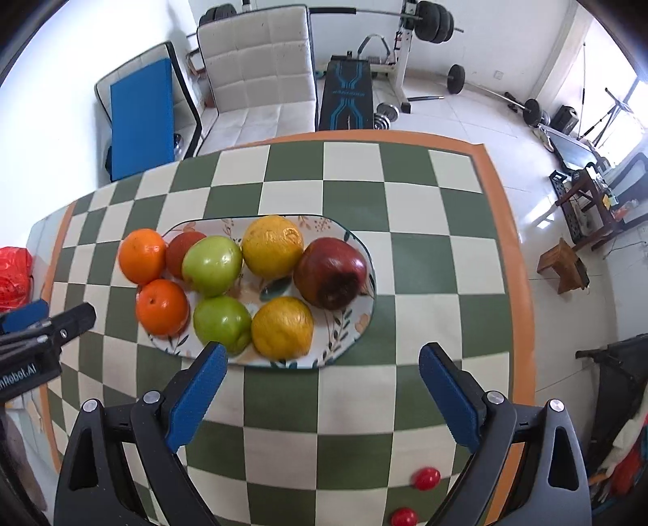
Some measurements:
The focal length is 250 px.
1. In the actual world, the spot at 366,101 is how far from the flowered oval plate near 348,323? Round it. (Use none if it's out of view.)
Roughly 140 cm
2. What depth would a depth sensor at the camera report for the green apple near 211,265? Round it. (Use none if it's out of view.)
Roughly 20 cm
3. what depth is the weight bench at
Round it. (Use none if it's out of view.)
Roughly 117 cm
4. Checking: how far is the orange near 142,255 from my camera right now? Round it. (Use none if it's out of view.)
Roughly 21 cm
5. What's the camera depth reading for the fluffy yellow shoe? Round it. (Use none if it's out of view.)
none
